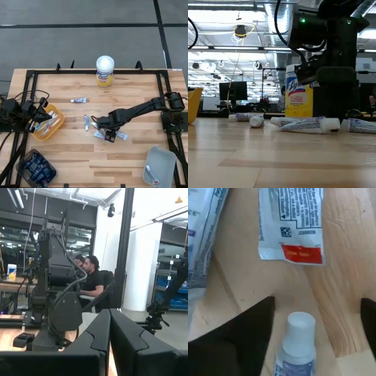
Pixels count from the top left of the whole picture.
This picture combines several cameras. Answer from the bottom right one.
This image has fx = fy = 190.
The red-marked tube at (290, 215) — left of the gripper or not? Return a boolean. True
Side of the Crest tube at (188, 237) with respect to the end effector: left or right? left
In the camera's picture, would you move the gripper up or down to point at the Crest tube at (188, 237)? up
